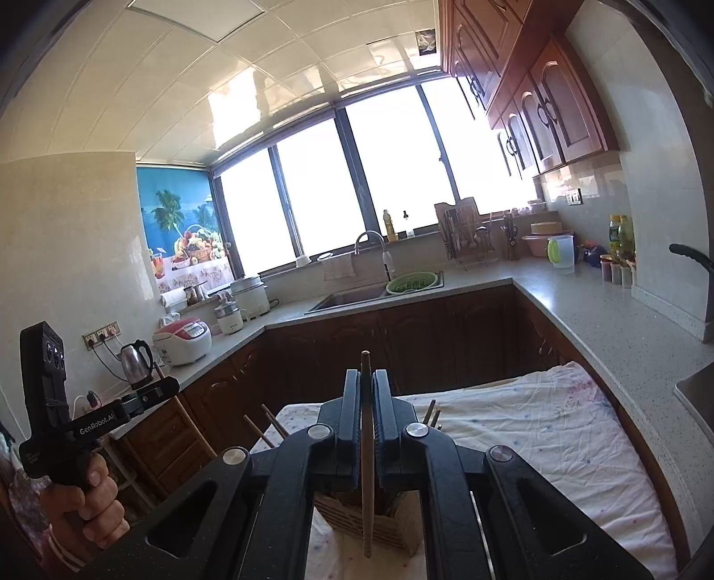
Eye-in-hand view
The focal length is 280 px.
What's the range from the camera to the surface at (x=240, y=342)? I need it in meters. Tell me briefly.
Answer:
Looks like 1.40 meters.
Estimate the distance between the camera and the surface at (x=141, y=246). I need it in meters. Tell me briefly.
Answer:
1.33 meters.
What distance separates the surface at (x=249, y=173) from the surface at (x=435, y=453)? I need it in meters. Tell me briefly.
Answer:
Straight line: 2.64 meters.
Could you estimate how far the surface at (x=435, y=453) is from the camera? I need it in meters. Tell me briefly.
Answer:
0.07 meters from the camera.
